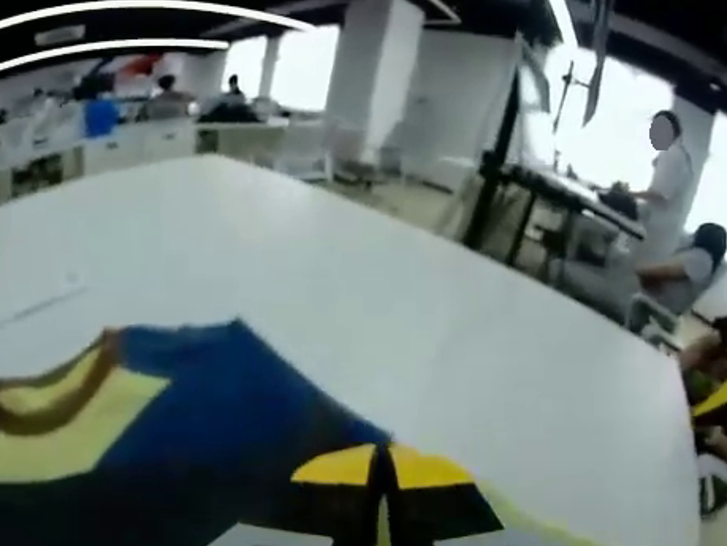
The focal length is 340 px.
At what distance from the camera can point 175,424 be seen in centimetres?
15.2

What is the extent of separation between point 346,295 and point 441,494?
0.247m

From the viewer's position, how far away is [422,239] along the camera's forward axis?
1.619 ft

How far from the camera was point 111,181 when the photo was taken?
580 millimetres

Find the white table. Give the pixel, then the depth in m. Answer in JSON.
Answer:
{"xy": [333, 282], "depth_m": 0.332}

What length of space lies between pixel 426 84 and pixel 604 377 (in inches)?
192.18

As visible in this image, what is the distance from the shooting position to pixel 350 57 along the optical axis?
149.45 inches

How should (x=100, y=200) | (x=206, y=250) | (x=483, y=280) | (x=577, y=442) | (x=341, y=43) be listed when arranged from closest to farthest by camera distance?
(x=577, y=442), (x=206, y=250), (x=483, y=280), (x=100, y=200), (x=341, y=43)

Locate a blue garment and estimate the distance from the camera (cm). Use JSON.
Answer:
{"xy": [162, 456], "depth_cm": 13.2}

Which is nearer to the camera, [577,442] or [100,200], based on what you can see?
[577,442]

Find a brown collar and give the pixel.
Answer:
(57, 396)

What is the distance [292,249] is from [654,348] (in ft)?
1.661

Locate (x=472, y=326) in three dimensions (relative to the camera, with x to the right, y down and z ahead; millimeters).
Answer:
(103, 50, 303)

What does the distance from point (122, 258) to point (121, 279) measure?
0.159 feet

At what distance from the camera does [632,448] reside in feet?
0.579

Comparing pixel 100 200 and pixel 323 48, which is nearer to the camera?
pixel 100 200

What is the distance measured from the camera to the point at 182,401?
0.168 m

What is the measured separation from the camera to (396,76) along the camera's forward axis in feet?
12.421

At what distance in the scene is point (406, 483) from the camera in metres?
0.080

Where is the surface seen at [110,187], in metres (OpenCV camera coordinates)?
(-0.524, -0.192, 0.536)
